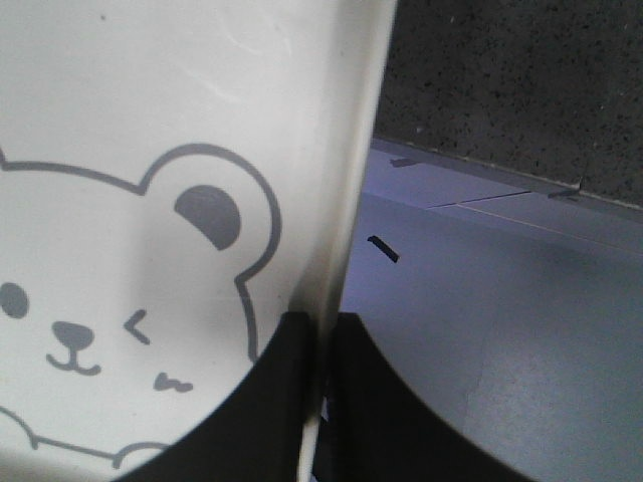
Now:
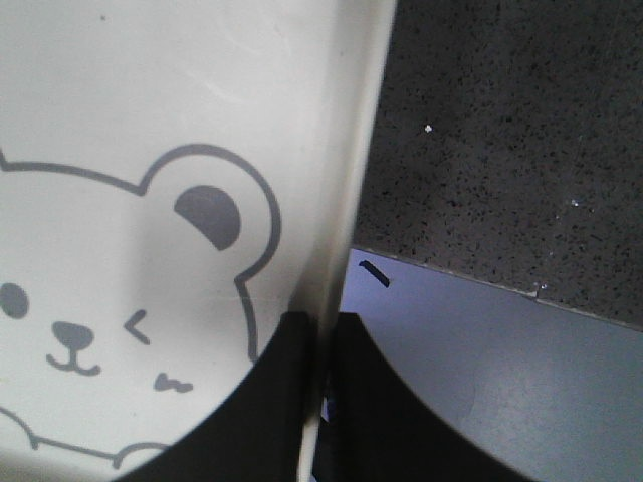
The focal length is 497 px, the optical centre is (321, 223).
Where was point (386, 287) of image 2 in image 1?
[394, 262]
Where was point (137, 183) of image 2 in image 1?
moved
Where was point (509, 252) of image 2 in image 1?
[553, 143]
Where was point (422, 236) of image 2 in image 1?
[465, 128]
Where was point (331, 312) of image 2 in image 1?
on the gripper
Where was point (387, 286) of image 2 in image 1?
[395, 261]
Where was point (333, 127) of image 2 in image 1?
moved
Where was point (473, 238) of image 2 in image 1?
[517, 129]
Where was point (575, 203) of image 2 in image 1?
[620, 92]
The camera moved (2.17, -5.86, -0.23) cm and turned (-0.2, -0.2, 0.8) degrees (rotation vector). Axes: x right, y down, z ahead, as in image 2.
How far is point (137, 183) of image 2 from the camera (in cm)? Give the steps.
Same point in image 1: it moved, so can't triangulate
Depth by eye ≈ 12.9 cm
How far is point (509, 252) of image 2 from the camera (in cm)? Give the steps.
Same point in image 1: (553, 143)
Lens distortion: small
With the camera's turn undone = (553, 143) rotated by (0.2, 0.2, -0.8) degrees = (554, 138)
Shift in y = 138 - 252 = -114 px
Pixels from centre = 138 - 223 = -85 px
Depth = (focal length × move down - pixels from centre × move ahead) / shift = (497 × (-5.86) - (-85) × (-0.23)) / (-114) = (-2912.42 - 19.55) / (-114) = -2931.97 / (-114) = 25.7 cm
